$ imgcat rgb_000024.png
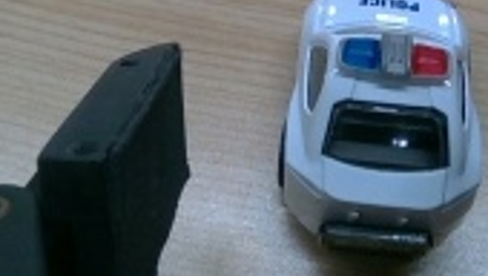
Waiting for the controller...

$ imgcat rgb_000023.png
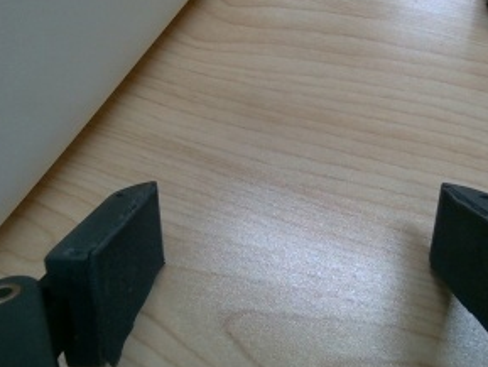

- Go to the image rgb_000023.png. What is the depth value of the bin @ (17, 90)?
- ~100mm
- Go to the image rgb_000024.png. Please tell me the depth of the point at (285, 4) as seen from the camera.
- ~169mm
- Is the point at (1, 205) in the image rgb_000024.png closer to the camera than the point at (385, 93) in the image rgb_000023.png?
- yep
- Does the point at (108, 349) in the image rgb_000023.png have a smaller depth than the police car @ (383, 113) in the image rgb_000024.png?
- yep
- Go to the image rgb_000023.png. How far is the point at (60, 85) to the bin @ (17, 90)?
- ~12mm
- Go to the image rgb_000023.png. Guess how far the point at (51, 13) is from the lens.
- ~101mm
